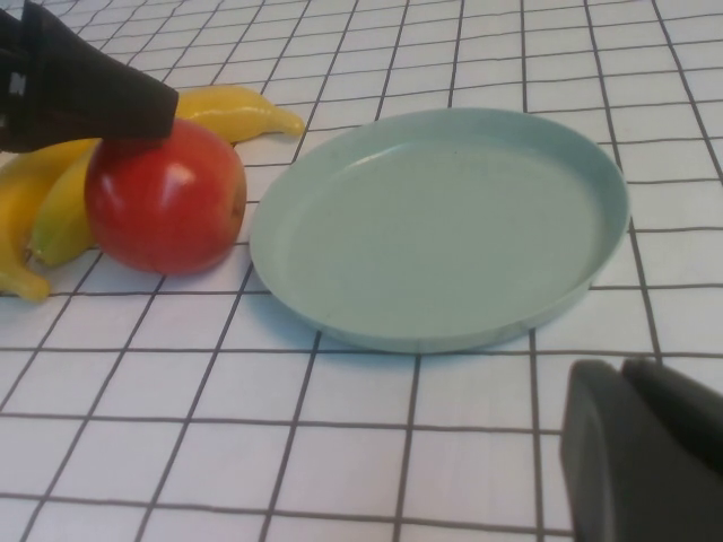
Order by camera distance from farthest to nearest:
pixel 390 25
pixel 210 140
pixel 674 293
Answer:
pixel 390 25 > pixel 210 140 > pixel 674 293

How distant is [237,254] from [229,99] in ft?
0.406

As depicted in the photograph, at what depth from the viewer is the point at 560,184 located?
37.2 centimetres

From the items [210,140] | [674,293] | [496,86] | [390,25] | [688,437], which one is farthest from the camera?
[390,25]

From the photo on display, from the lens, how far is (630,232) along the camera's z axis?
1.115 feet

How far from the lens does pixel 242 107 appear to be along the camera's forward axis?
45.4cm

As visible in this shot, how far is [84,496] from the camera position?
284mm

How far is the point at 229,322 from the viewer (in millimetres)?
346

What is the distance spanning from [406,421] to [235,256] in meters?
0.156

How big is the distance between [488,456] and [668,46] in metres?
0.353

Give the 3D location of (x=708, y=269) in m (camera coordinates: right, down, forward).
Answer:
(0.158, -0.007, 0.313)

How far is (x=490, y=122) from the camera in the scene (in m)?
0.410

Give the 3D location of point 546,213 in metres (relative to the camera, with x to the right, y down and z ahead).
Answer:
(0.097, -0.037, 0.357)

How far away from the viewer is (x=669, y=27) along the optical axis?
1.622 ft

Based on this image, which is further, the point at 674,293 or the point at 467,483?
the point at 674,293

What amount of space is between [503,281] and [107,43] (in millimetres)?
541

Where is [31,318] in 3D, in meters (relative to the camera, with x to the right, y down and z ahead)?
(-0.180, 0.018, 0.379)

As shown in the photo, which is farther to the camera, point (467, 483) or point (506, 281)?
point (506, 281)

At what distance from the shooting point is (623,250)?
33.1 centimetres

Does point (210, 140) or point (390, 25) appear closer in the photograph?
point (210, 140)

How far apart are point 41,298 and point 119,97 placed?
14.3 centimetres

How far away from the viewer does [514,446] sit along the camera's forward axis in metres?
0.263
